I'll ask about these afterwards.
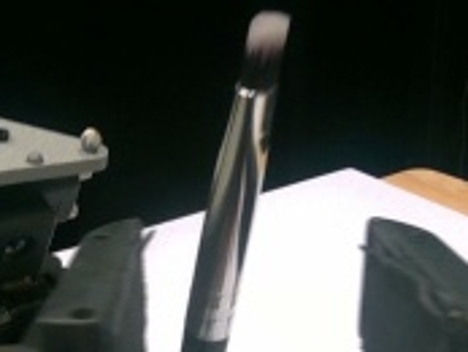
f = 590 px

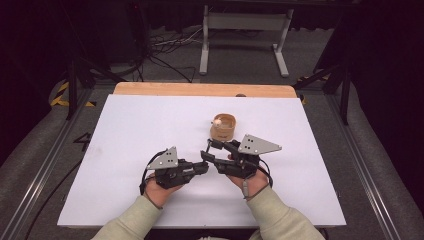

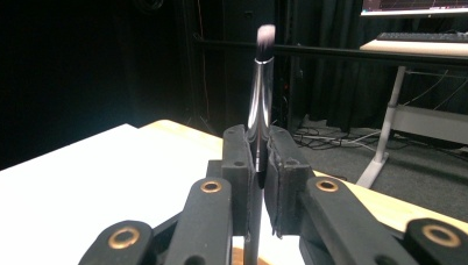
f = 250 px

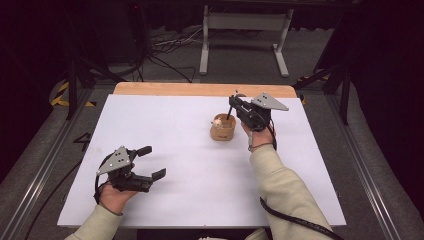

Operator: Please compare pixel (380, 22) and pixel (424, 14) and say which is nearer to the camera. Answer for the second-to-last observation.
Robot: pixel (424, 14)
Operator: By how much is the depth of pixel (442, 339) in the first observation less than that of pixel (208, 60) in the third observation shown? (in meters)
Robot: 1.34
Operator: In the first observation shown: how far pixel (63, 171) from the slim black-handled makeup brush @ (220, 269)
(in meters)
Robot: 0.08
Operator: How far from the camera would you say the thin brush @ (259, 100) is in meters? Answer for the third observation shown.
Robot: 0.09
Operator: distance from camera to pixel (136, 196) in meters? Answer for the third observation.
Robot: 0.35
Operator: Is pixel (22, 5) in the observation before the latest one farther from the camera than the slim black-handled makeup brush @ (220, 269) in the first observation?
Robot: Yes
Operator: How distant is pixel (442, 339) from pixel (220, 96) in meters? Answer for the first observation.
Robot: 1.30
